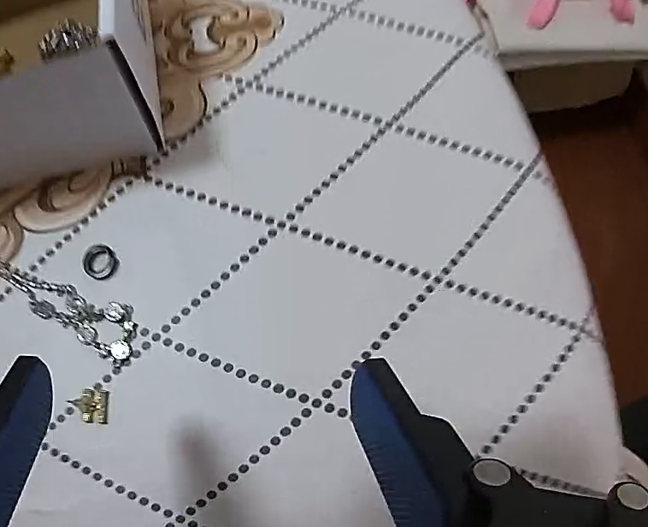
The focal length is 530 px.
The surface at (361,0) sits 9 inches from the camera.
The camera sees the surface at (249,356) at a depth of 7 inches.
The surface at (361,0) and the surface at (103,212) sit about 6 inches from each other.
Along the camera's viewing axis, the surface at (285,209) is 8 inches out.
